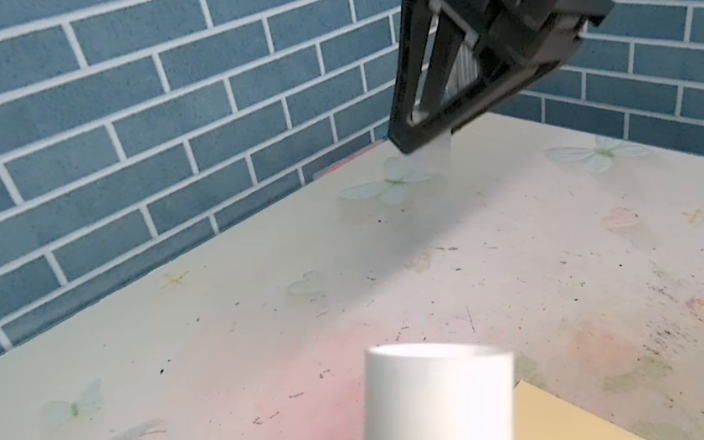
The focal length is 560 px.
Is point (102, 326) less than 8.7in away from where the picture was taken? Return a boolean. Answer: false
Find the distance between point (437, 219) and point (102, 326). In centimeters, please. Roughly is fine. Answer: Straight line: 32cm.
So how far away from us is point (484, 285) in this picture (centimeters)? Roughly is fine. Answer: Somewhere near 46cm.
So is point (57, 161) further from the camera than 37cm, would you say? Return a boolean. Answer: true
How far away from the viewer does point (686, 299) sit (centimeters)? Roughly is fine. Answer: I'd estimate 40cm.
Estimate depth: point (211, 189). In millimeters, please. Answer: About 652mm.
